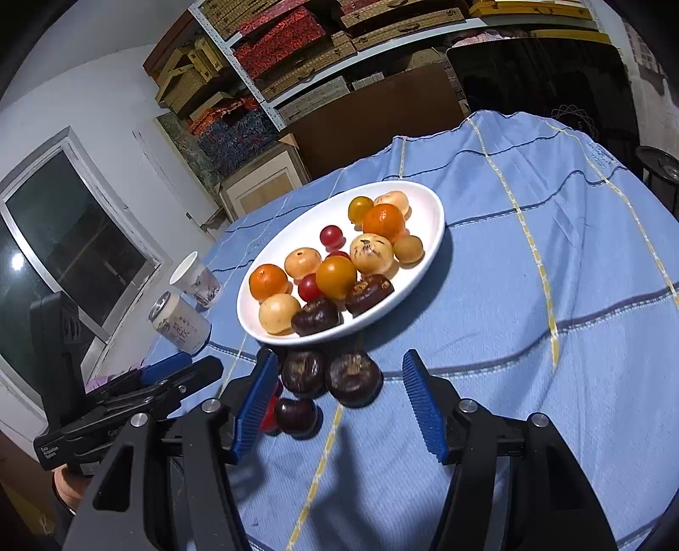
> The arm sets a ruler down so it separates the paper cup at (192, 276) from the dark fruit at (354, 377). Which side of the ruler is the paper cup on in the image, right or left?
left
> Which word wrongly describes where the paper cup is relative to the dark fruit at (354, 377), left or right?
right
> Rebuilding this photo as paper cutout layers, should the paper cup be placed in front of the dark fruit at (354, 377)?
no
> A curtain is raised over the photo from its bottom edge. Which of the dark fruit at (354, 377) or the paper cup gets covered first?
the dark fruit
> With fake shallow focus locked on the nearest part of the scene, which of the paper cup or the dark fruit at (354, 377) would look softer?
the paper cup
